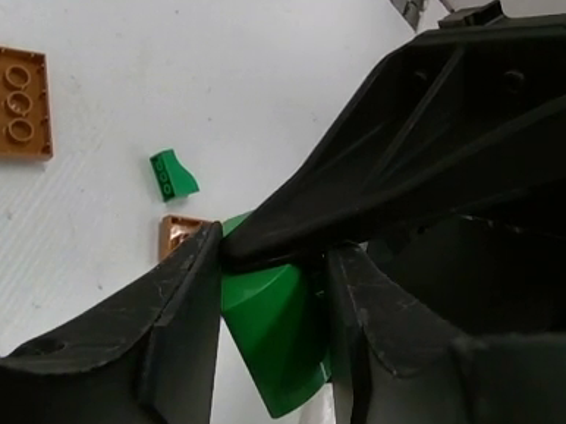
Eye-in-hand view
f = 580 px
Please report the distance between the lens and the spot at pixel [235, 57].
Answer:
about 44.9 centimetres
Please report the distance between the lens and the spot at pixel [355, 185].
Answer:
about 13.0 centimetres
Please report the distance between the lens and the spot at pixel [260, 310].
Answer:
about 11.9 centimetres
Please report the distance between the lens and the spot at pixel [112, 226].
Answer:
about 34.9 centimetres
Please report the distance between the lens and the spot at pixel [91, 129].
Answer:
about 35.3 centimetres
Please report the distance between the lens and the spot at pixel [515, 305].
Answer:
about 14.0 centimetres
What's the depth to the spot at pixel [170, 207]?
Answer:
about 37.9 centimetres
